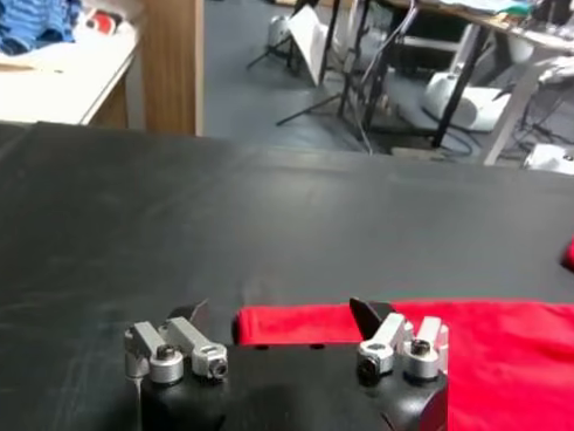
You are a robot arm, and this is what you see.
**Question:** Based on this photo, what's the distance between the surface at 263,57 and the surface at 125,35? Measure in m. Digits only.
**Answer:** 2.865

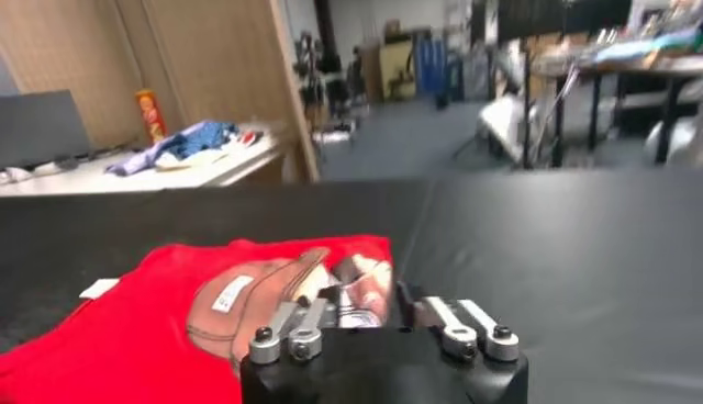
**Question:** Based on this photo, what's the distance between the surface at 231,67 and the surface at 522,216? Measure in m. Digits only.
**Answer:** 1.381

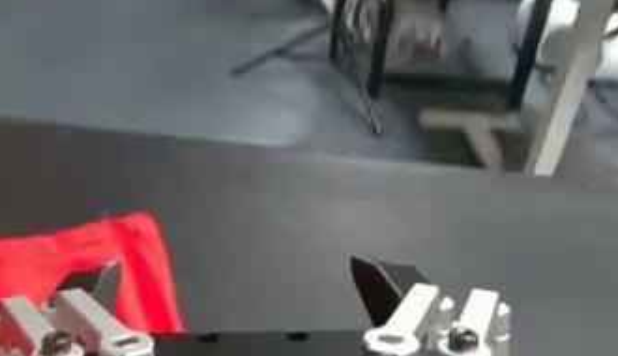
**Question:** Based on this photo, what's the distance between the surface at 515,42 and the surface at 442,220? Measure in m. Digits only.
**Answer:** 2.631

